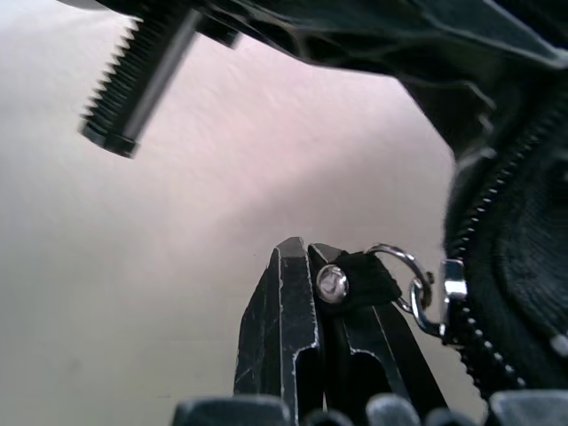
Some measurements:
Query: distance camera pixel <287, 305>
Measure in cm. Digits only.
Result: 6.7
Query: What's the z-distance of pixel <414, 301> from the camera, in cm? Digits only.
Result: 6.8
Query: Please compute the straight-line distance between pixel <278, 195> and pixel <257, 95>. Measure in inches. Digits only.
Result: 2.1
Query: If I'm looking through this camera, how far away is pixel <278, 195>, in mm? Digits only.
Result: 144
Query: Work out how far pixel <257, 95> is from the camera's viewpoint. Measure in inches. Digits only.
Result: 6.5
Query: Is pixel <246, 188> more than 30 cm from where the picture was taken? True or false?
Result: false
